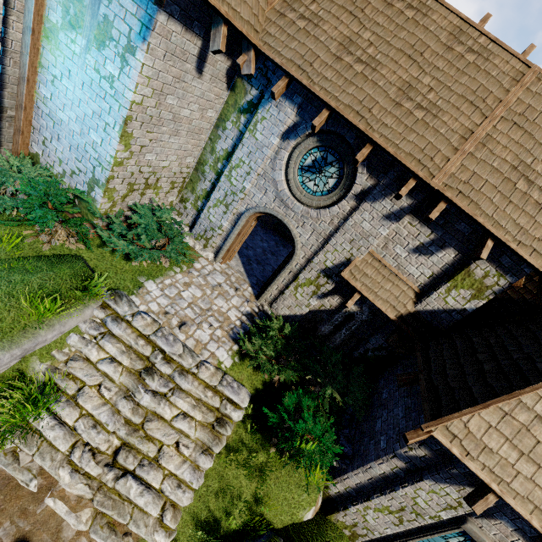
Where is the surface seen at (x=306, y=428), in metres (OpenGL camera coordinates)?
(0.86, -3.77, -6.51)

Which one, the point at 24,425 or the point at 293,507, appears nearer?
the point at 24,425

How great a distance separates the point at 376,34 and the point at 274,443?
401 inches

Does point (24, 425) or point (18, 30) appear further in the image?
point (18, 30)

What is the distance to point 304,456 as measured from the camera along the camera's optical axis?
613 centimetres

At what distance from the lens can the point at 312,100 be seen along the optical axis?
22.7ft

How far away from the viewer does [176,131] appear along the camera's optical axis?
7.27 metres

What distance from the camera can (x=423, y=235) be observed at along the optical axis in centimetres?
696

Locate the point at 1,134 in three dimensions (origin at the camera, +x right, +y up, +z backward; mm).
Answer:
(-6870, 3484, -6902)

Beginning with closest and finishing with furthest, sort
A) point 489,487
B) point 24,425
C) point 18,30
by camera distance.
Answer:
point 489,487
point 24,425
point 18,30

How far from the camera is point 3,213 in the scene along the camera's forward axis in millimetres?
6355

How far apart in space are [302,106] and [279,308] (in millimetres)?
5949

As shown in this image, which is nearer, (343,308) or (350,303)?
(350,303)

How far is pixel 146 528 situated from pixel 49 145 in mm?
9166

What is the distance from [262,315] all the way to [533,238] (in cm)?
713

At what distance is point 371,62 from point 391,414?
8.58 meters

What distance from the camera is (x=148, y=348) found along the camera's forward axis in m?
6.64

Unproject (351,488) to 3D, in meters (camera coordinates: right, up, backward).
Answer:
(1.94, -5.28, -6.58)

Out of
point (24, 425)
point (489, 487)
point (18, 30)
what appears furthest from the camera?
point (18, 30)

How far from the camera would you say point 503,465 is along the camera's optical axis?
4.66m

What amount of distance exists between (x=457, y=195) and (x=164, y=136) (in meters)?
7.26

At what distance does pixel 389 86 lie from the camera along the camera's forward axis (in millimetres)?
6391

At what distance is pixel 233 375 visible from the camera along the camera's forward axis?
7.27m
